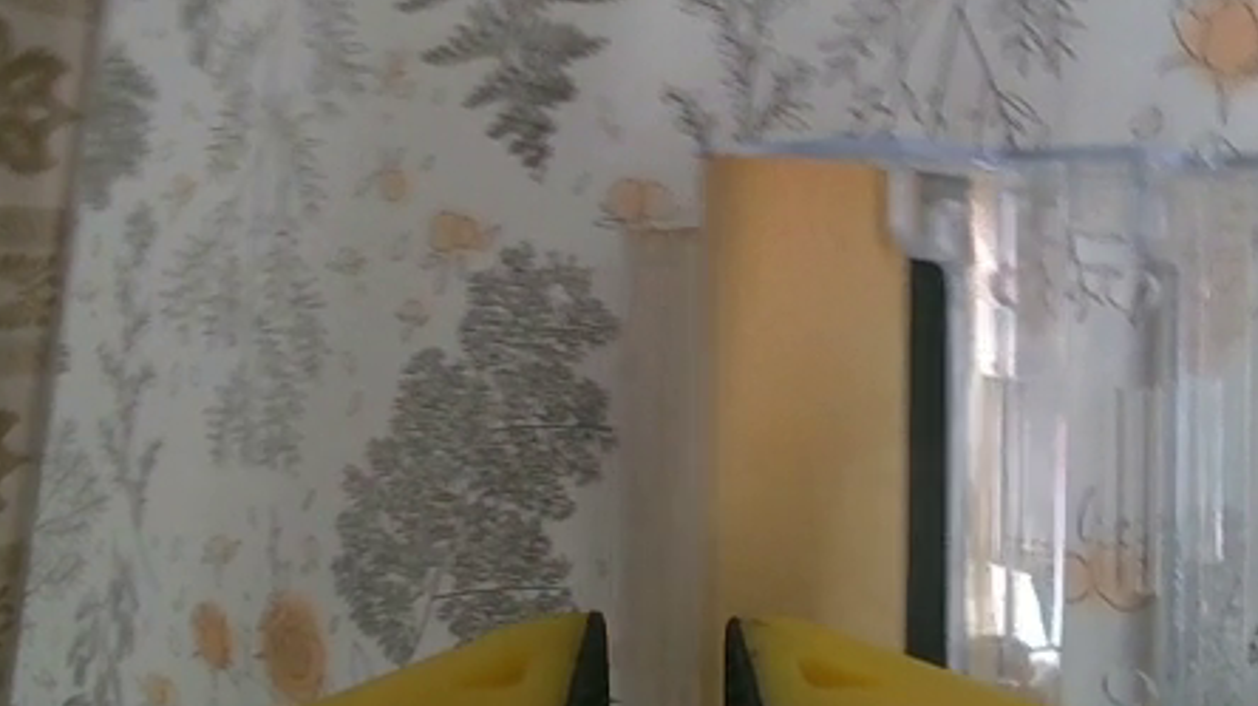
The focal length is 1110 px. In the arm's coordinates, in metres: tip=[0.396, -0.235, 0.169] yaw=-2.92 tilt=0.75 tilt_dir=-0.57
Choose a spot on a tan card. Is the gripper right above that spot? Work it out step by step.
Tan card: at (806, 404)
Going straight down, the gripper lands at: (895, 556)
Offset right in the image ≈ -0.005 m
Offset up in the image ≈ 0.020 m
Image right, in the arm's axes = (cos(yaw), sin(yaw)) = (cos(-2.92), sin(-2.92)) = (-0.976, -0.220)
Image up, in the arm's axes = (-sin(yaw), cos(yaw)) = (0.220, -0.976)
Move = offset right × image right + offset up × image up = -0.005 × (-0.976, -0.220) + 0.020 × (0.220, -0.976) = (0.009, -0.018) m
New position = tip + move = (0.396, -0.235) + (0.009, -0.018) = (0.405, -0.253) m
Length of the move = √(0.009² + (-0.018)²) = 0.02012 m
Lined up (within 0.02 m)? 0.02012 ≥ 0.02, so no
